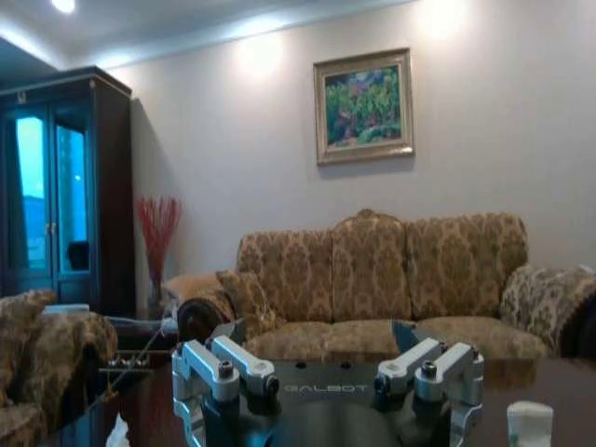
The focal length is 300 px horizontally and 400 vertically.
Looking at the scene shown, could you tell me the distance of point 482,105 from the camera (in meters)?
2.282

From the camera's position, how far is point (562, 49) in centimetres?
217.7

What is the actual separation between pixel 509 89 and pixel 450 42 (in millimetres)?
513

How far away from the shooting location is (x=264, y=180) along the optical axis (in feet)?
8.606

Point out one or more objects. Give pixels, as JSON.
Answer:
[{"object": "paper", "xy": [116, 431]}]

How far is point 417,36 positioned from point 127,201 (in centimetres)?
273.5

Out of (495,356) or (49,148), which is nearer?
(495,356)

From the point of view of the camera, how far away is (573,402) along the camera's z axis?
758mm

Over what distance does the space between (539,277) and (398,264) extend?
776 millimetres

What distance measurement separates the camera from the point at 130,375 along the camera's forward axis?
6.092 ft

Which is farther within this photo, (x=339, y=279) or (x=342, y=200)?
(x=342, y=200)

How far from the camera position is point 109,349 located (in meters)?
1.437

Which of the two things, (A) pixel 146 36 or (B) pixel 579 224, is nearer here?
(B) pixel 579 224

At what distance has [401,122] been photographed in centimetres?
240.0

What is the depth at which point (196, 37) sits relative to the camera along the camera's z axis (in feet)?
9.188

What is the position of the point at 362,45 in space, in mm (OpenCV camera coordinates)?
(508, -1129, 2484)

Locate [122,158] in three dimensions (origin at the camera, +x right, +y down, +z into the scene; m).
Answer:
(-1.632, -0.479, 2.763)

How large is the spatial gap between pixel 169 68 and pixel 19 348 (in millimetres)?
2205
